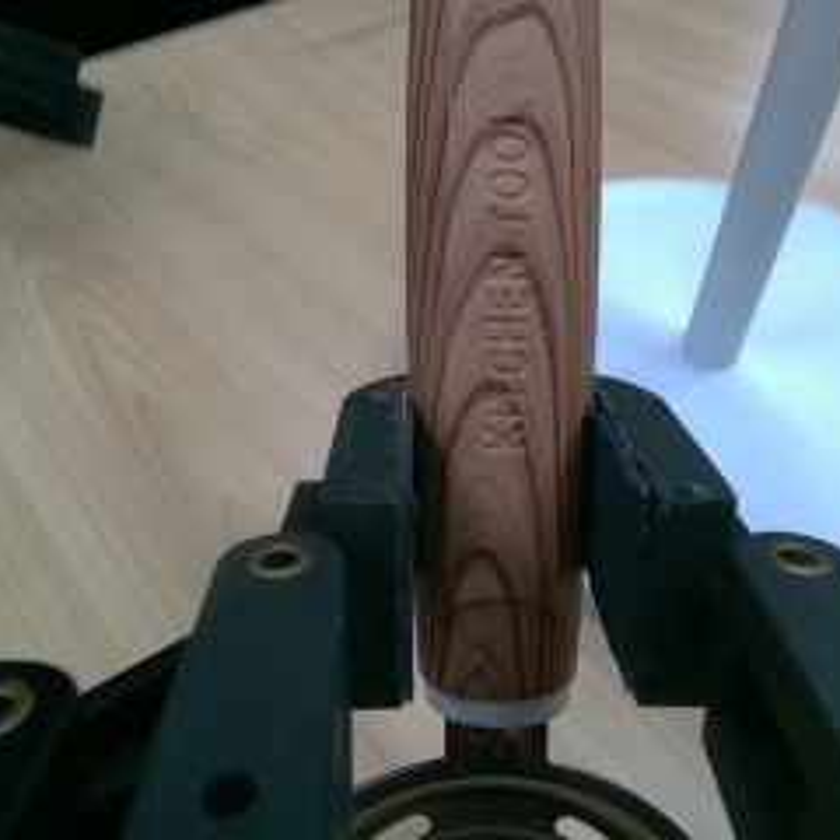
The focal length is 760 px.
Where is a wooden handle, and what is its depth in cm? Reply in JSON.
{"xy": [502, 57], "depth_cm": 8.3}
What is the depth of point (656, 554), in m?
0.076
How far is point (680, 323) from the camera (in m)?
0.271
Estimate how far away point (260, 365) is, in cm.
27.4
